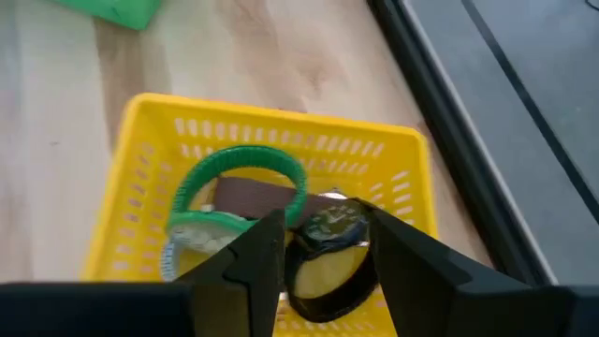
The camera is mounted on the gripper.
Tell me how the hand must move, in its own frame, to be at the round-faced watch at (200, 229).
Left by 0.057m; down by 0.020m; forward by 0.028m

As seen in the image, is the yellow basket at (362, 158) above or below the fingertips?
Above

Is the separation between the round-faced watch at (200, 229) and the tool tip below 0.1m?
Yes

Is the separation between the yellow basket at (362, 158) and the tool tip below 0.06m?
No

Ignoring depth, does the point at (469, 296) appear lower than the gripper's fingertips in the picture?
Yes

